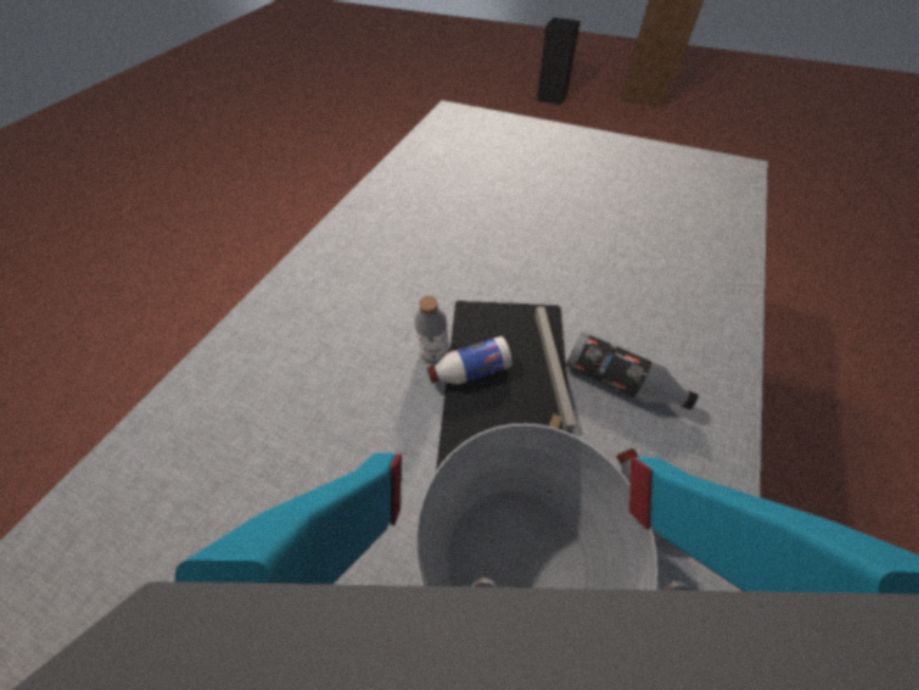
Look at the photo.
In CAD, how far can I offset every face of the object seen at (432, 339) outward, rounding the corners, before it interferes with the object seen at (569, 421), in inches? 6.9
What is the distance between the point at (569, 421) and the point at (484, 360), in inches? 6.7
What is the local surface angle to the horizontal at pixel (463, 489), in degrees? 83
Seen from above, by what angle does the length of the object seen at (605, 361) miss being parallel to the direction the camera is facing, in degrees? 56
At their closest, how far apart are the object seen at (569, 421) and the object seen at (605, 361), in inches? 0.4
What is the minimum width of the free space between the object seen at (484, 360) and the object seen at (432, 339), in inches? 0.4
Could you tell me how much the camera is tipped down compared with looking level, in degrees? 55
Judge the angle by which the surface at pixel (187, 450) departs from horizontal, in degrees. 0
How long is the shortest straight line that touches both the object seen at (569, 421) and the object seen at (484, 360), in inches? 2.8
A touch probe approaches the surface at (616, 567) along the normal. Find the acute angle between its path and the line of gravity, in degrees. 85
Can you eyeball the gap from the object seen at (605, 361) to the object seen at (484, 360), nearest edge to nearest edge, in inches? 3.7
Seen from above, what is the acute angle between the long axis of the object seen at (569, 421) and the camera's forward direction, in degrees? 3
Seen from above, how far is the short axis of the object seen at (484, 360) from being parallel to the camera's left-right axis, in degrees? 73
